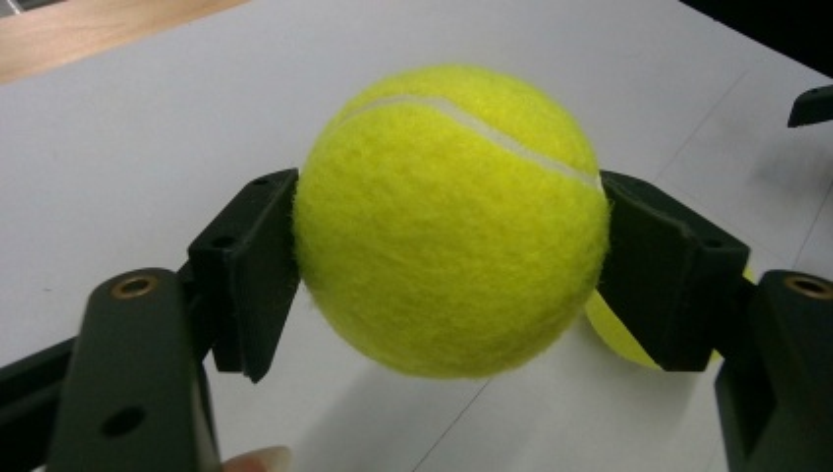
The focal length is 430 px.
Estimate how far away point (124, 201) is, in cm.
21.2
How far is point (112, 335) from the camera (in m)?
0.06
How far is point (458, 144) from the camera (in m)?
0.08
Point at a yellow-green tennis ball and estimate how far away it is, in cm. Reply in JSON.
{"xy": [452, 201], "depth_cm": 7.7}
